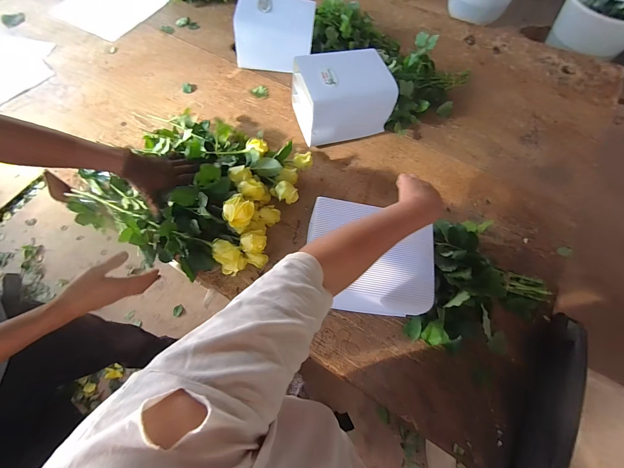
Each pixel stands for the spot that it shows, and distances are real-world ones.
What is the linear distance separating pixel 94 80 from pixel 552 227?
4.295 feet

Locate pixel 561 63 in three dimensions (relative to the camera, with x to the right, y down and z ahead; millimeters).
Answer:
(766, -524, 888)

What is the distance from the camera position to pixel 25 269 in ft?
5.028

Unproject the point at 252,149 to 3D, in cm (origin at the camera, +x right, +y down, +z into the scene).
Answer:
(-13.2, -18.6, 63.7)

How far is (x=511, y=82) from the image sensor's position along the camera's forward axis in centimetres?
85.6

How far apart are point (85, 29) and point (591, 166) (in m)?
1.574

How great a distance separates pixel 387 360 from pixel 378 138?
543 millimetres

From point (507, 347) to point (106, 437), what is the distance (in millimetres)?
623

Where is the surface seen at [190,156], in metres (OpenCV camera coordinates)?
(-0.274, -0.175, 0.654)

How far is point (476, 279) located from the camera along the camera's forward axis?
494 mm

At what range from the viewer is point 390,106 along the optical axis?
707 mm

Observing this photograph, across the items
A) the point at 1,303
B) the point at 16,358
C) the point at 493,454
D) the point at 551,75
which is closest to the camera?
the point at 493,454

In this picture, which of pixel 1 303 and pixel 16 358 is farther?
pixel 16 358

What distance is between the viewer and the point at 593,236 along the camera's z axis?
1402 mm

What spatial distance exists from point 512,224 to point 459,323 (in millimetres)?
286

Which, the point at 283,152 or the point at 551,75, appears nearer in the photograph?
the point at 283,152

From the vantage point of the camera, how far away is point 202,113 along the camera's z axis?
2.707 feet

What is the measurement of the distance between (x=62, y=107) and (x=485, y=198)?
117.9 cm

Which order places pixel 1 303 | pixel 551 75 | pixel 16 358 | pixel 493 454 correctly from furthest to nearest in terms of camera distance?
pixel 551 75
pixel 16 358
pixel 1 303
pixel 493 454

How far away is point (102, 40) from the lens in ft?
3.168

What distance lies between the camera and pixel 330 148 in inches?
30.02

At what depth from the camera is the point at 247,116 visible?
2.676 ft

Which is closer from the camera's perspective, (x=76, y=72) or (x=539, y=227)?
(x=539, y=227)
